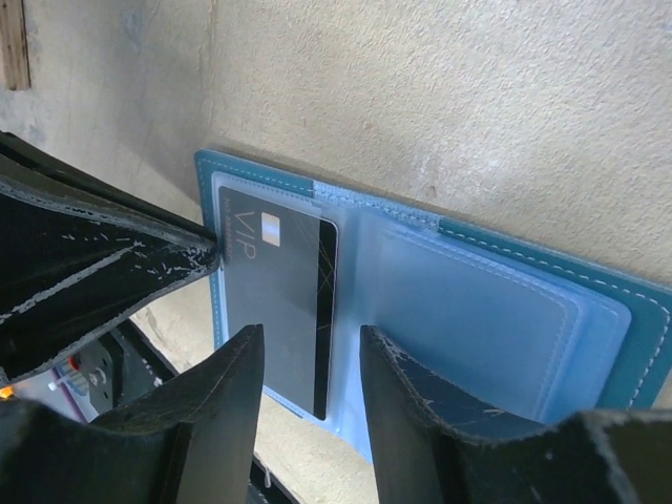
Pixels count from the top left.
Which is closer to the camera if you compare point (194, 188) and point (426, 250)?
point (426, 250)

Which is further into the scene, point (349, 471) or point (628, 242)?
point (349, 471)

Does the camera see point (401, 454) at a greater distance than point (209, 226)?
no

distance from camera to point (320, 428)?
7.8 inches

